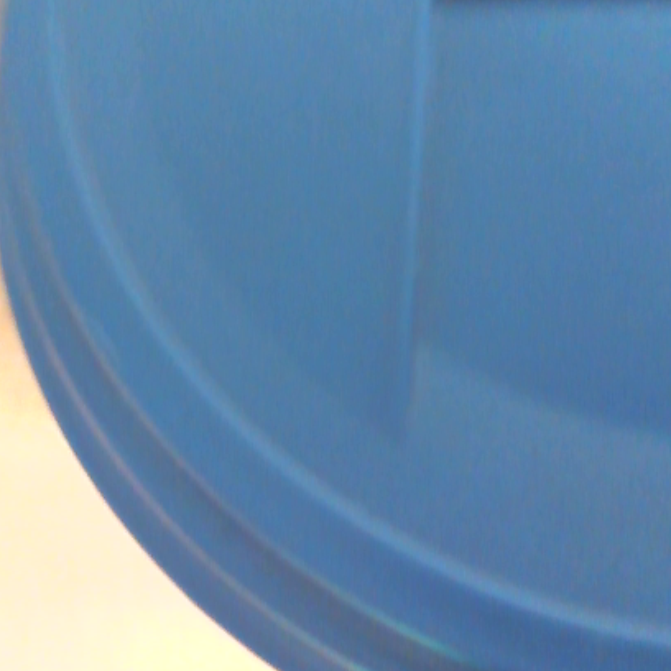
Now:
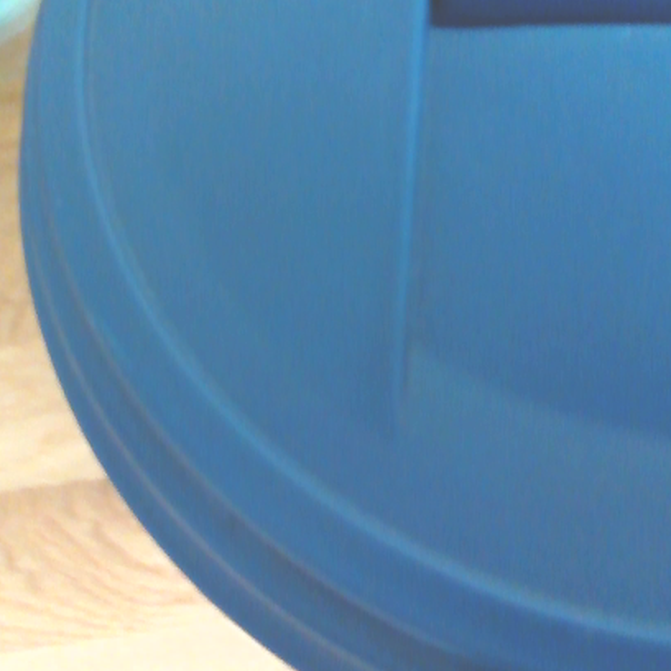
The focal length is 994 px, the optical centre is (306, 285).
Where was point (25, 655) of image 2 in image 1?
out of view
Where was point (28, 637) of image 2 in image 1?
out of view
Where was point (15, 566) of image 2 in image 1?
out of view
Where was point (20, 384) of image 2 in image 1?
out of view
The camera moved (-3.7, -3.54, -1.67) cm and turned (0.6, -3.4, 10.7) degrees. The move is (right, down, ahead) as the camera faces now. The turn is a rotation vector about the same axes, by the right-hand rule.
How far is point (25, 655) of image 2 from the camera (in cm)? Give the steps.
Same point in image 1: out of view, so can't triangulate
Estimated depth ~ 29.6 cm
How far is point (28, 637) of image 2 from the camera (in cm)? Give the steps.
Same point in image 1: out of view, so can't triangulate
Estimated depth ~ 29.7 cm
